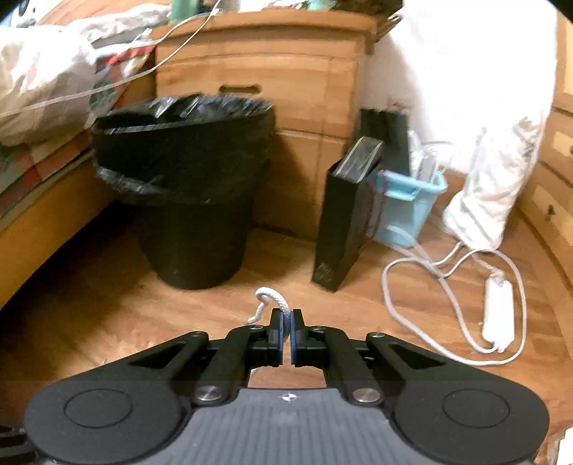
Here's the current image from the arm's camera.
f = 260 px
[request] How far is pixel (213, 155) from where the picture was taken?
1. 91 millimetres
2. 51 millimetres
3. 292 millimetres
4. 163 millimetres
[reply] 3.
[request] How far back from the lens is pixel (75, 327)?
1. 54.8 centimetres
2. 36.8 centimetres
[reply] 2.
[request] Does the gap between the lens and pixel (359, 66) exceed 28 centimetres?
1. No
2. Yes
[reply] 2.
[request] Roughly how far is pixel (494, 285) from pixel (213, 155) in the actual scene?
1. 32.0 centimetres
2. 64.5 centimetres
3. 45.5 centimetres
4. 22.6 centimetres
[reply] 2.
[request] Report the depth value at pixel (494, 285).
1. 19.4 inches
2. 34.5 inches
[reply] 1.
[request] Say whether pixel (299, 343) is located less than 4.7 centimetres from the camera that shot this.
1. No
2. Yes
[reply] 1.
